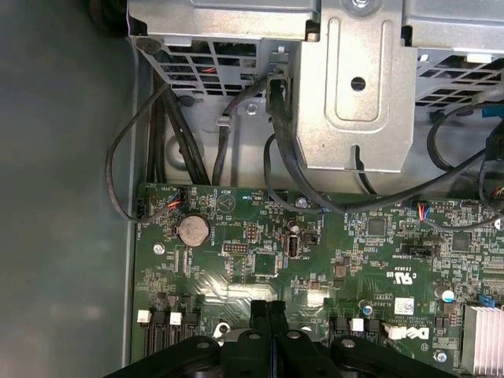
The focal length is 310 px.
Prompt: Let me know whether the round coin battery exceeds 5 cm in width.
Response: no

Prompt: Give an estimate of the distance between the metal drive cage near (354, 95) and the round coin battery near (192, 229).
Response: It's about 12.9 cm.

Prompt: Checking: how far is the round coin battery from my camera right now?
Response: Close to 20.5 cm.

